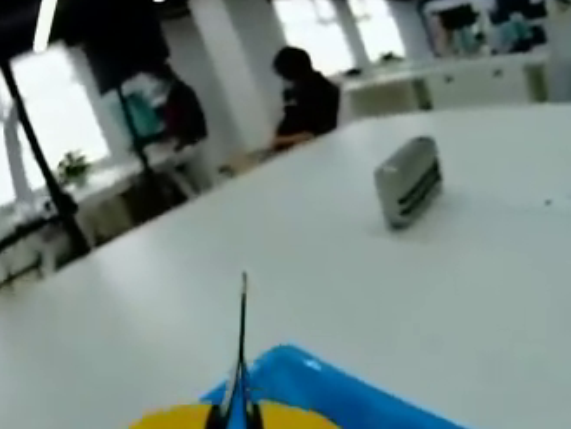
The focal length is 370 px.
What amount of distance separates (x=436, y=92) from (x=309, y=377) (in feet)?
8.406

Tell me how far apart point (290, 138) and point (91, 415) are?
191.5 centimetres

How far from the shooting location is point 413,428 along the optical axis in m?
0.118

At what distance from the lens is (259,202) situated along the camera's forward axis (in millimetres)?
616

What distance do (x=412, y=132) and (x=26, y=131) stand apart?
0.869 metres

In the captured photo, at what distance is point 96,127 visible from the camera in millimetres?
3561

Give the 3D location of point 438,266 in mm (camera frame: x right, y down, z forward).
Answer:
(132, 43, 294)

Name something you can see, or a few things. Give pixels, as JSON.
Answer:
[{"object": "tweezers", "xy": [243, 336]}]

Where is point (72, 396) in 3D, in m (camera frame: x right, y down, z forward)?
(-0.177, 0.158, 0.247)

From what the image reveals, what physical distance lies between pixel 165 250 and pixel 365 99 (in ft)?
9.250

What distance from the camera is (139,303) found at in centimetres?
39.0

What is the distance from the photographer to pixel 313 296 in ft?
1.028

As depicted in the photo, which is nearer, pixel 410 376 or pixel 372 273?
pixel 410 376

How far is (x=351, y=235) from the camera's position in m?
0.402

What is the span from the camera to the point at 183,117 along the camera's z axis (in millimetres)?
2270

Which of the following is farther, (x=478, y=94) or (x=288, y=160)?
(x=478, y=94)

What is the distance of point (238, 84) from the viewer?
366.6 centimetres

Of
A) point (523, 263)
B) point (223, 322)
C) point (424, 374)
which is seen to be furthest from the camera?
point (223, 322)
